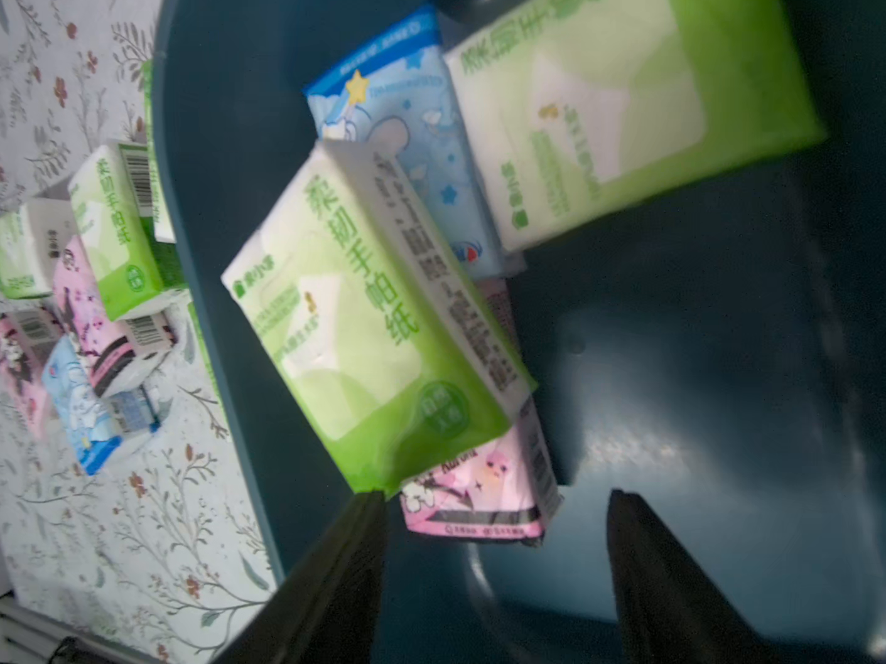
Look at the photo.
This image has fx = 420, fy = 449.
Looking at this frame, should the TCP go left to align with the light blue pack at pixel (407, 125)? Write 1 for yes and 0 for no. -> 1
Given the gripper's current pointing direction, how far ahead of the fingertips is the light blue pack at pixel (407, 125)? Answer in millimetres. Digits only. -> 60
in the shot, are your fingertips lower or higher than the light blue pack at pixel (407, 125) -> lower
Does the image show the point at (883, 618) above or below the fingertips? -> below
